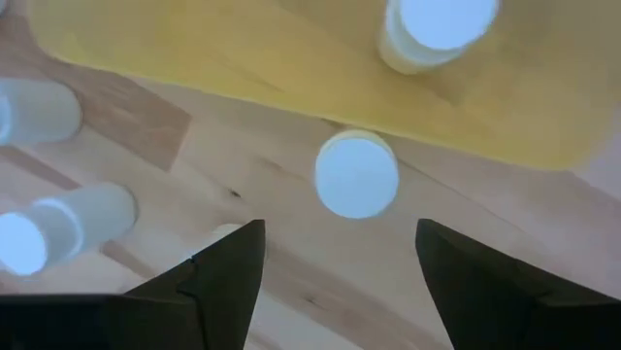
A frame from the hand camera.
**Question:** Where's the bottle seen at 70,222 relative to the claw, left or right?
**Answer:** left

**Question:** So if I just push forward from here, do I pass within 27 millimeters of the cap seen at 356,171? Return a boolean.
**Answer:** true

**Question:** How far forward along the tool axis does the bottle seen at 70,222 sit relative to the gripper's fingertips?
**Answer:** around 63 millimeters

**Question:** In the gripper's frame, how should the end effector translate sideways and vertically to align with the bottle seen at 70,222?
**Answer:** left by 151 millimeters, down by 32 millimeters

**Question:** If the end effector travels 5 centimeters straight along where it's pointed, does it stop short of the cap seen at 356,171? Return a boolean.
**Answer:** false

